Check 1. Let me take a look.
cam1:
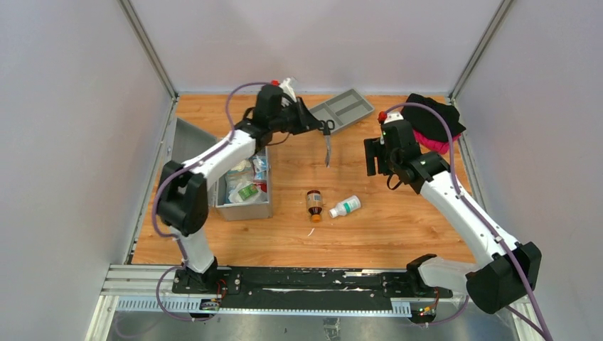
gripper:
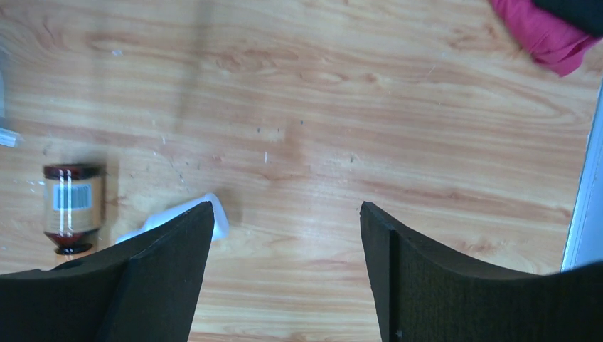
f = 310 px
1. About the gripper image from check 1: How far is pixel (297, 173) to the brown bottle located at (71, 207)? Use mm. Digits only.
212
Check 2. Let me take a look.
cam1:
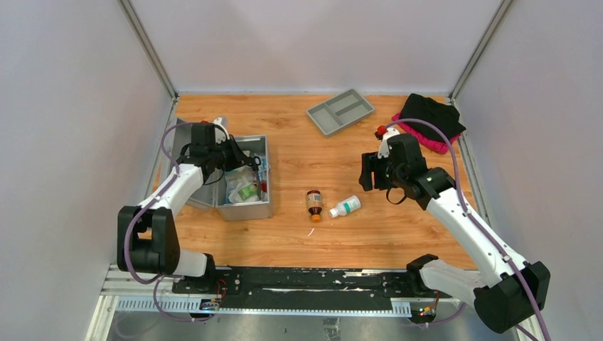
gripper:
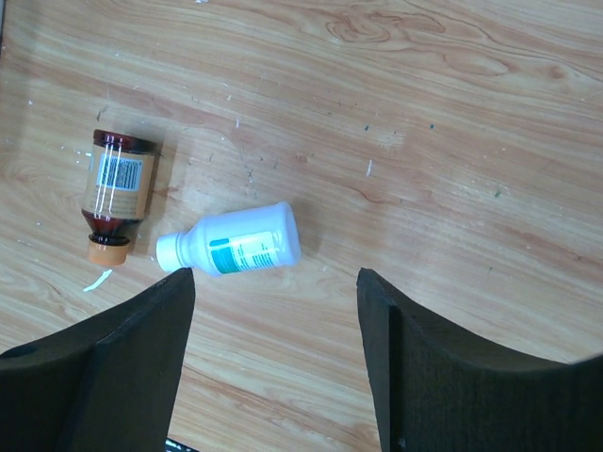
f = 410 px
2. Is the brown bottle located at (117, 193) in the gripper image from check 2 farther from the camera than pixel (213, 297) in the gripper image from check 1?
no
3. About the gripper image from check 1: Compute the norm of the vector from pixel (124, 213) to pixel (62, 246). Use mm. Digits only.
59
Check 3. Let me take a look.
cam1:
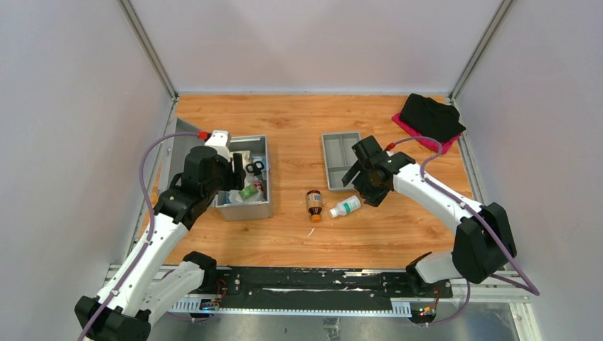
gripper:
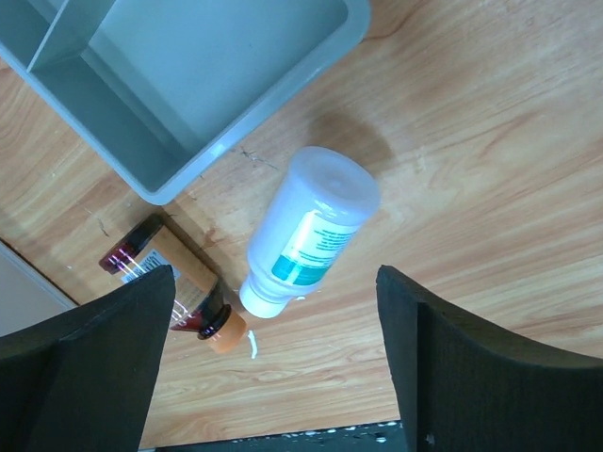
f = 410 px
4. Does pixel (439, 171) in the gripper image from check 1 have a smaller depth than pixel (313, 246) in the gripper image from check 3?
no
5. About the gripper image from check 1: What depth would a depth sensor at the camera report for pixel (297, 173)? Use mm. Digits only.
326
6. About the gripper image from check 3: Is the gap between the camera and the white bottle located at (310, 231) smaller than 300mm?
yes
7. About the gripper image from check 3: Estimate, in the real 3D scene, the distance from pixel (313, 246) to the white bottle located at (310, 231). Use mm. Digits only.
9
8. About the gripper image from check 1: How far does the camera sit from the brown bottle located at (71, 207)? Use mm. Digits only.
271
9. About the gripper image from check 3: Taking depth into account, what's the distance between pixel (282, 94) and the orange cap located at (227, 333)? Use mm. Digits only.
165
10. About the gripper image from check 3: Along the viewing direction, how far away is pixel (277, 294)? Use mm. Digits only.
216
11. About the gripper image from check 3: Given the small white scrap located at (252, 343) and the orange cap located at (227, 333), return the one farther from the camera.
small white scrap
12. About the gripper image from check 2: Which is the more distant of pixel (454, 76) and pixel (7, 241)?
pixel (7, 241)
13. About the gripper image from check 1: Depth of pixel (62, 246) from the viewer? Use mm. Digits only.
279
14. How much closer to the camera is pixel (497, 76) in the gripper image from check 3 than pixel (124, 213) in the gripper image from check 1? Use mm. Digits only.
149
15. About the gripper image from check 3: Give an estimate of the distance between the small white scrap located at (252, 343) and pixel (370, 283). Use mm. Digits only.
118
